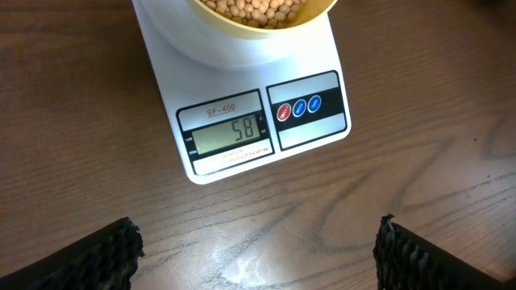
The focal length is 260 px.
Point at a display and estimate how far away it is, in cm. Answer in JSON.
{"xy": [219, 136], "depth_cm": 20.6}
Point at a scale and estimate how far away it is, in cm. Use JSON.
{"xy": [253, 92], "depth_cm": 20.9}
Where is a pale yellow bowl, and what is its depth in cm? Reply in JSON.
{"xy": [259, 33], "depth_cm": 14.9}
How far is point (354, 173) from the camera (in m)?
0.259
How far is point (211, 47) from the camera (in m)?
0.179
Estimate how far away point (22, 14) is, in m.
0.187
